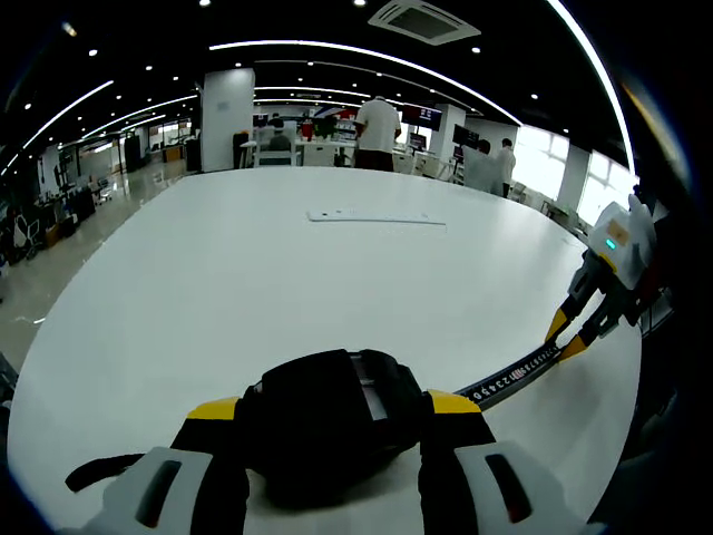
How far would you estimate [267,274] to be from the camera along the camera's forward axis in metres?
0.257

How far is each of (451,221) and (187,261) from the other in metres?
0.532

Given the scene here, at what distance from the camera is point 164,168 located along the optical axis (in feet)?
11.426

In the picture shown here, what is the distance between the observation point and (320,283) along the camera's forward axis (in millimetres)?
255

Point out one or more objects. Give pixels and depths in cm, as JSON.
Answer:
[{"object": "blade", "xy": [516, 373], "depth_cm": 16.7}, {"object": "black tape measure case", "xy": [331, 417], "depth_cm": 6.8}]

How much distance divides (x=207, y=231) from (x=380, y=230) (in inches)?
11.43

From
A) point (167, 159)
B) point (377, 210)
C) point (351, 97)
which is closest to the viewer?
point (377, 210)

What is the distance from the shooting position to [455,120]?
4652mm

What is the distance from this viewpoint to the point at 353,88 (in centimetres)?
475.5

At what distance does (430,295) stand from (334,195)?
1.229ft

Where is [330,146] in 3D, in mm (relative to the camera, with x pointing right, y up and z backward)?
(-170, 1725, -2649)

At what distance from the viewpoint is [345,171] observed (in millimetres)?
832

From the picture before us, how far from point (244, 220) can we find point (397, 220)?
0.939 ft

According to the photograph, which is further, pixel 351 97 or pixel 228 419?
pixel 351 97

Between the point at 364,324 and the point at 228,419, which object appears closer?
the point at 228,419

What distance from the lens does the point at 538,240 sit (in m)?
0.564

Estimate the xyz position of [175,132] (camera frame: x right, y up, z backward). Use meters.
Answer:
(-3.995, 3.572, -3.675)

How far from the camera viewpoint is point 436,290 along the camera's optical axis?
0.883 feet
